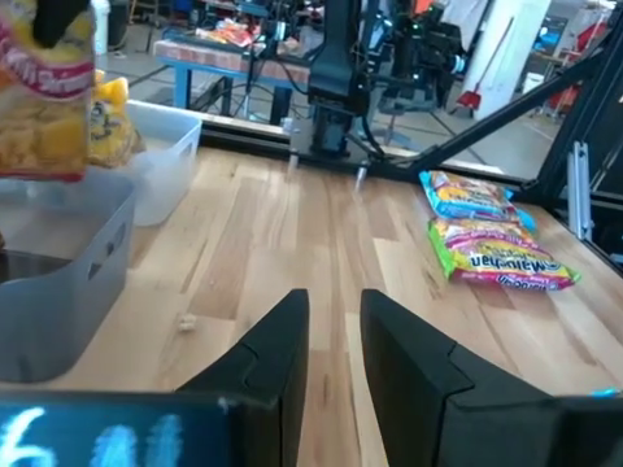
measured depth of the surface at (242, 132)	68.3 cm
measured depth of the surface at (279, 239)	44.5 cm
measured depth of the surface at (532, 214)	65.9 cm
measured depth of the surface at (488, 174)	73.6 cm
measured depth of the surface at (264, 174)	59.7 cm
